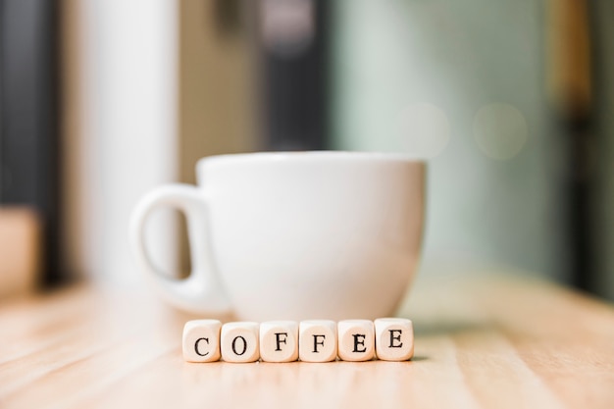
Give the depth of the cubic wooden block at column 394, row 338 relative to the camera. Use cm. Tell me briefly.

It's about 35.5 cm away.

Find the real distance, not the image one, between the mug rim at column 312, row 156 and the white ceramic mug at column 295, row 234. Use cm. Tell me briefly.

Best guess: 2.9 cm.

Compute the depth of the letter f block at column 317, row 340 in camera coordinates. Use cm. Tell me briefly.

Somewhere near 35.3 cm.

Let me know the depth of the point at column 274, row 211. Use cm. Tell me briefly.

The camera is 38.2 cm from the point at column 274, row 211.

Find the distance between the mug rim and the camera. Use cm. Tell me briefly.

It's 37.9 cm away.

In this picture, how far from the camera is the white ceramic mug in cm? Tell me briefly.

It's 38.0 cm away.

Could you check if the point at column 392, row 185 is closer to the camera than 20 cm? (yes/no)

no

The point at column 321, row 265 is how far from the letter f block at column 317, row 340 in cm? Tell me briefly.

Looks like 3.7 cm.

